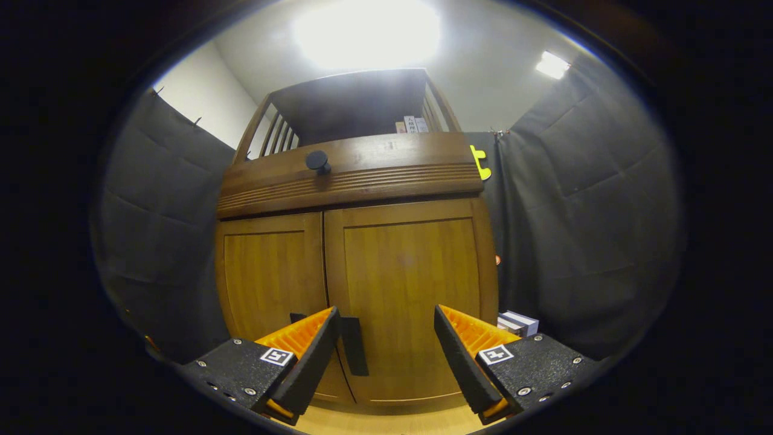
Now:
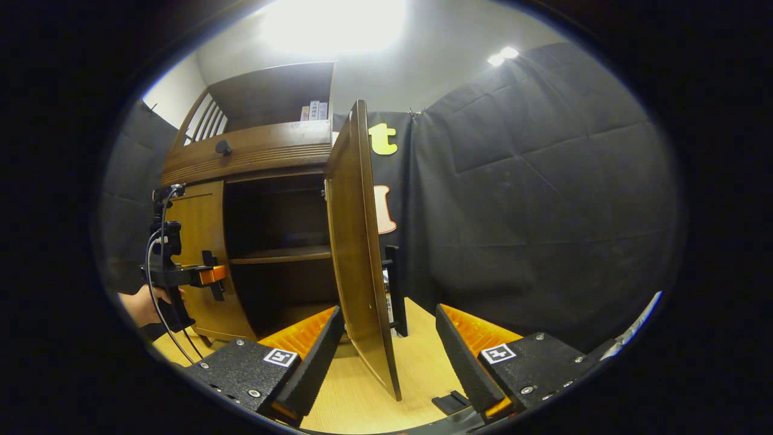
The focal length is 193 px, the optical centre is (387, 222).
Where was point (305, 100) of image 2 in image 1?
[397, 115]
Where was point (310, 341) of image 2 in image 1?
on the gripper
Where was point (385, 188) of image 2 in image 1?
hidden
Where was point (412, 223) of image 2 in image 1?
[514, 255]
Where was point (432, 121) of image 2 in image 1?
[524, 139]
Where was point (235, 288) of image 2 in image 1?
[341, 361]
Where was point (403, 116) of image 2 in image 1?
[487, 136]
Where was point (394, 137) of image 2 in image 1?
[485, 160]
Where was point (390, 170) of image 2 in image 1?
[489, 197]
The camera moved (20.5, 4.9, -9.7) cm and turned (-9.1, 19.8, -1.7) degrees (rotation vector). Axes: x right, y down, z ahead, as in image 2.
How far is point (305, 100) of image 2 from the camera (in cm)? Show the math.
In image 1: (397, 115)
Lens distortion: too large to triangulate
Depth by eye ≈ 64.2 cm
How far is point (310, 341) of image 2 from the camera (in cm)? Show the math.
In image 1: it moves with the camera, so can't triangulate
Depth by eye ≈ 9.2 cm
